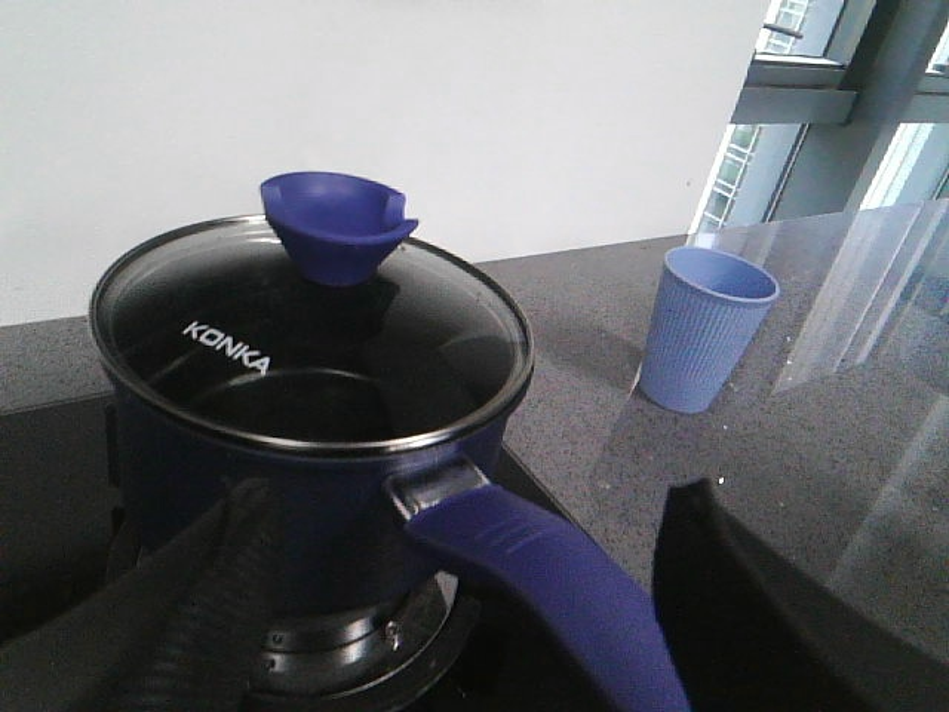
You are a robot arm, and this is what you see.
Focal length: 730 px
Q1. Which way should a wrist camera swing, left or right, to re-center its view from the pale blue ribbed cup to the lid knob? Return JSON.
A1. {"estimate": "left"}

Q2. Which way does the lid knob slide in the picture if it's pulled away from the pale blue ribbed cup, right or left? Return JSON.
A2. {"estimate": "left"}

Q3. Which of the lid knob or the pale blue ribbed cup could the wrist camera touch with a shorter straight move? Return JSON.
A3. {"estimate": "the lid knob"}

